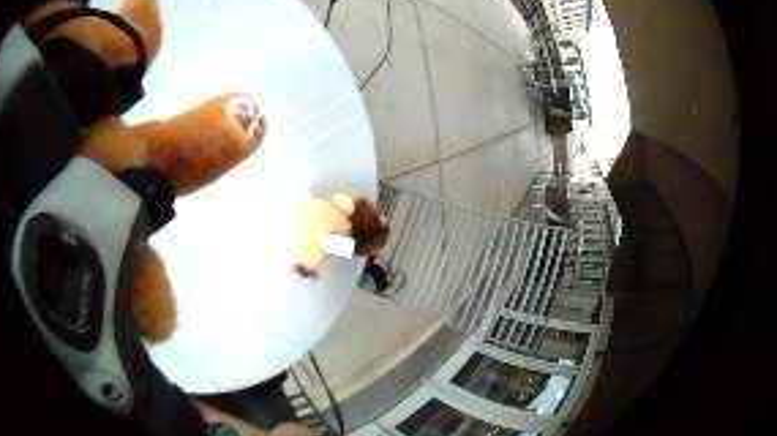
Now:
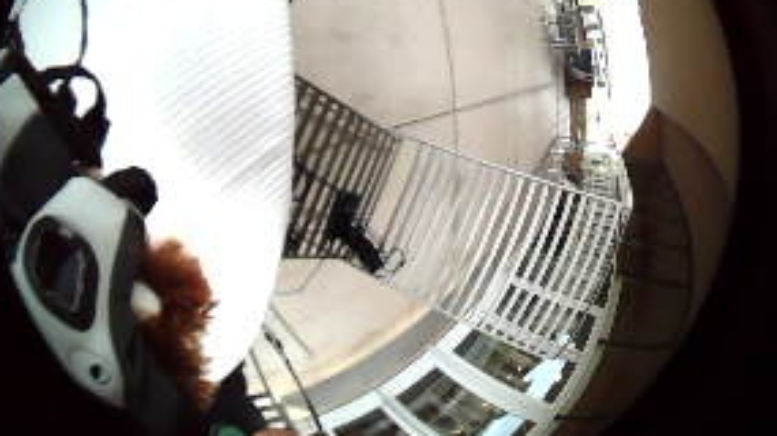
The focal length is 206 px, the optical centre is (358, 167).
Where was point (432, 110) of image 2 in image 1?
[422, 161]
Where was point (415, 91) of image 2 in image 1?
[408, 147]
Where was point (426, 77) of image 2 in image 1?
[416, 135]
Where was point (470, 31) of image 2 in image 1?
[453, 90]
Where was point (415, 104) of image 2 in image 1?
[408, 158]
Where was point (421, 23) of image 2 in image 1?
[412, 90]
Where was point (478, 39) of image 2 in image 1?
[460, 96]
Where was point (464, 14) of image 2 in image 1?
[449, 76]
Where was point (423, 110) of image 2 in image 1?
[414, 162]
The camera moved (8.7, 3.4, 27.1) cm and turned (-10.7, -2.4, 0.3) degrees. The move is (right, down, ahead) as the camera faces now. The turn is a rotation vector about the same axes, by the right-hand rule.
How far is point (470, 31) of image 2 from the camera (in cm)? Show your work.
Same point in image 1: (453, 90)
Lens distortion: too large to triangulate
Depth: about 135.0 cm
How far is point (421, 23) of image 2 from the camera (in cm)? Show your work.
Same point in image 1: (412, 90)
Lens distortion: too large to triangulate
Depth: about 109.3 cm
